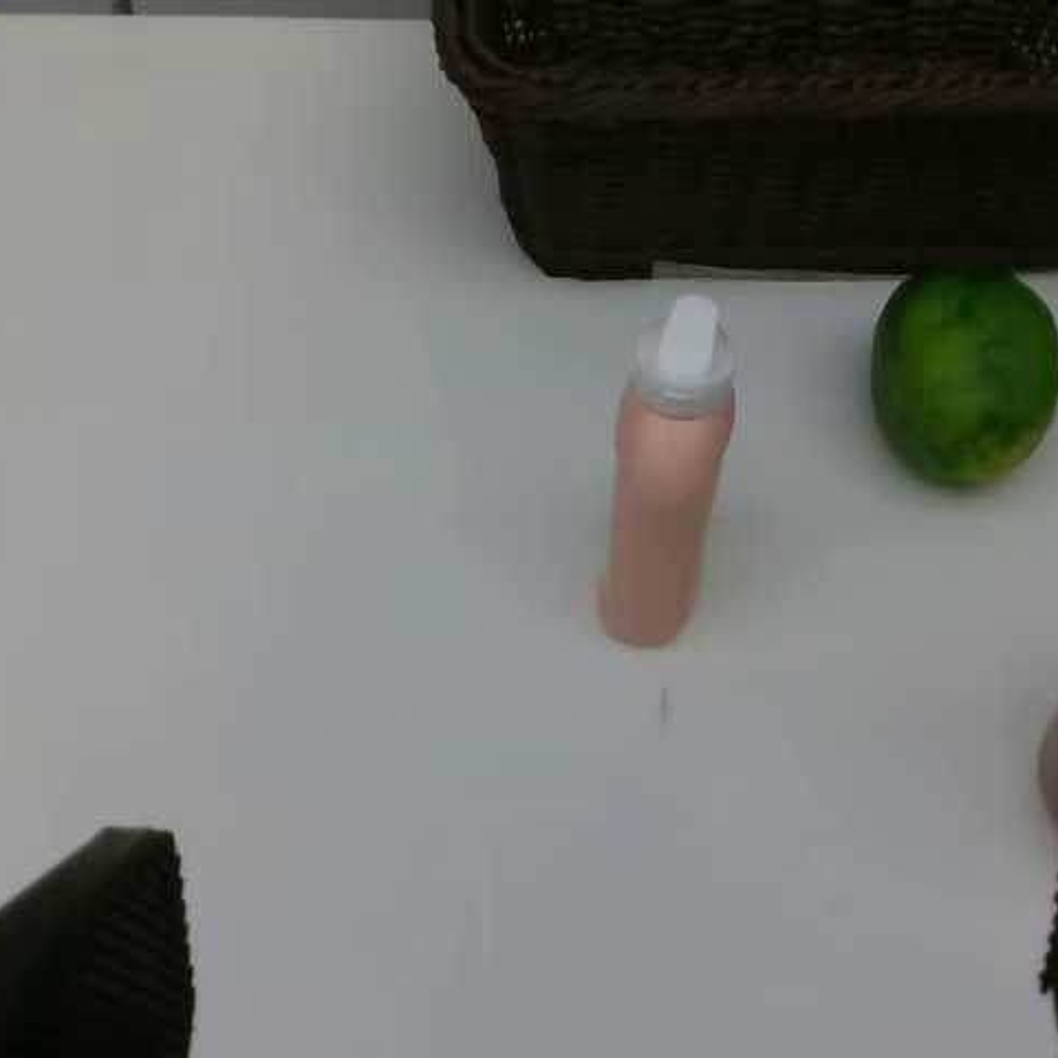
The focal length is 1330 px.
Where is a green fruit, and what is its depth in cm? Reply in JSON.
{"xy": [966, 375], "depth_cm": 44.2}
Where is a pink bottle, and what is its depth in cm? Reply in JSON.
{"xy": [664, 488], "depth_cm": 36.8}
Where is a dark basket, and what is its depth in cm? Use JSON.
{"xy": [836, 155], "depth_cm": 48.0}
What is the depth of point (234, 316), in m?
0.51
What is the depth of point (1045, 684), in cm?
43.6
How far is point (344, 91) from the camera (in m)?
0.59
